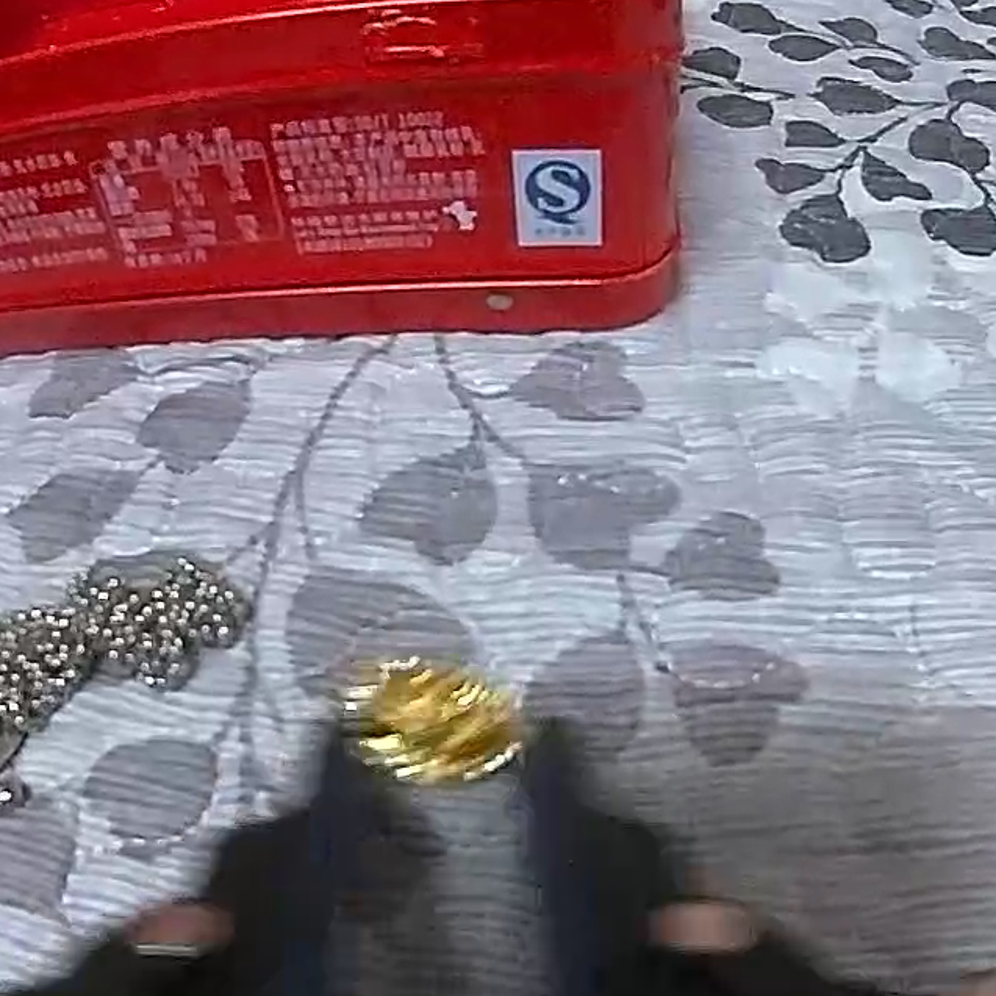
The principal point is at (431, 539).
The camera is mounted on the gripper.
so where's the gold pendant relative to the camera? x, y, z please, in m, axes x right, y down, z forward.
(-0.001, 0.027, 0.126)
